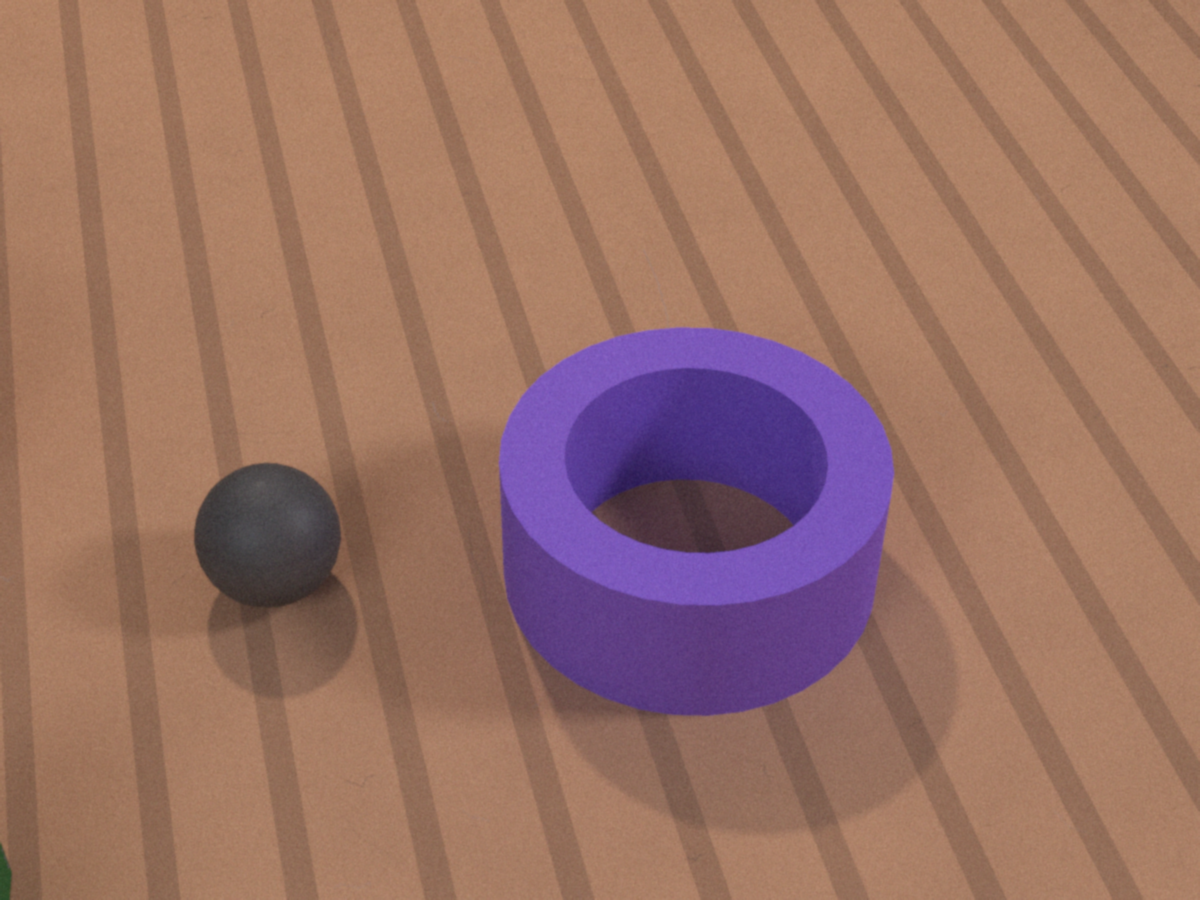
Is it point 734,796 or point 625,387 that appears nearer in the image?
point 734,796

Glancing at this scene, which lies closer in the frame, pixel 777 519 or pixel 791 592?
pixel 791 592

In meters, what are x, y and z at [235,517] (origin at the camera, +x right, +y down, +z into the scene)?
(-0.104, 0.019, 0.538)

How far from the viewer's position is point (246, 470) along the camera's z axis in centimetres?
55.0

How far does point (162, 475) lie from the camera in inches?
23.82

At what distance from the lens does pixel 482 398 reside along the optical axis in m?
0.632

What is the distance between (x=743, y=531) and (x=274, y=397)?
0.541ft

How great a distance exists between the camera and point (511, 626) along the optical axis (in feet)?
1.842

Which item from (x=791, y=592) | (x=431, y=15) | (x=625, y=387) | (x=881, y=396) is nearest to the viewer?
(x=791, y=592)

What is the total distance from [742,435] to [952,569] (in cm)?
7.6

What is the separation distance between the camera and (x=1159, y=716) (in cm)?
53.9

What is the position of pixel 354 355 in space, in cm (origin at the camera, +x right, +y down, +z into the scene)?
(-8.4, -3.2, 64.7)

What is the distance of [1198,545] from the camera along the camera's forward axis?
0.587 metres

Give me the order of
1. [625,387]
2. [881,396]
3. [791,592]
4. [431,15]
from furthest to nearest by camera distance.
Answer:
[431,15], [881,396], [625,387], [791,592]

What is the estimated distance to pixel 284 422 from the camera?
62.3cm

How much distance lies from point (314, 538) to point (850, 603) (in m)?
0.154

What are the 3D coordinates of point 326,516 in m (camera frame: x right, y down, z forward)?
(-0.079, 0.019, 0.549)

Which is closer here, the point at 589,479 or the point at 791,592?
the point at 791,592

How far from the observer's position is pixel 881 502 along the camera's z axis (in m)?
0.532

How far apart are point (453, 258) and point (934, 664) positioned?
24.1 centimetres

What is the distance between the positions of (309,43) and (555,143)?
4.92 inches

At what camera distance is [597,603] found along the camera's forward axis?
20.31 inches

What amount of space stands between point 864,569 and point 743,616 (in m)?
0.043
